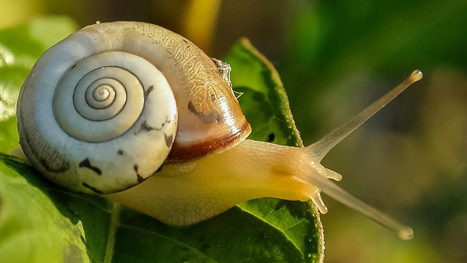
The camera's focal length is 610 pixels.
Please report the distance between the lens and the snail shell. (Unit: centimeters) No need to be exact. 4 cm or so.
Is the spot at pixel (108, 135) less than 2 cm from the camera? No.
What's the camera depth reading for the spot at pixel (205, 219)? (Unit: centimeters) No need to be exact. 4 cm or so.
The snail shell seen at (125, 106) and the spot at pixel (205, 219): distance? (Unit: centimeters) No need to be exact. Somewhere around 1 cm.
